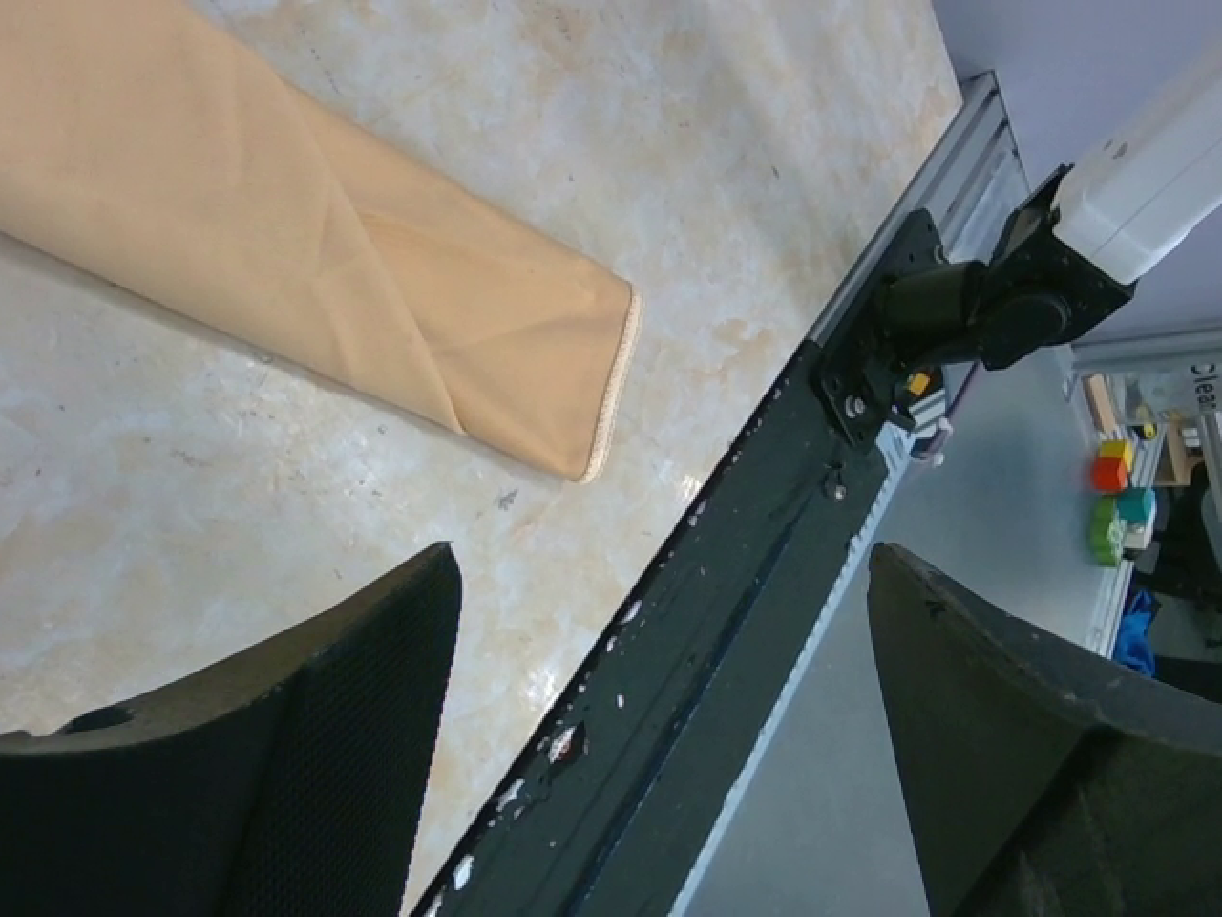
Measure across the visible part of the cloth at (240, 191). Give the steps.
Actual size ≈ 7.7 cm
Opposite edges: (184, 313), (289, 86)
Size in the image = √((289 - 184)² + (313 - 86)²) = 250 px
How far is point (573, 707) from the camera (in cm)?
35.0
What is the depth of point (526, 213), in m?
0.34
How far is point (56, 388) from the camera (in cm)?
22.1
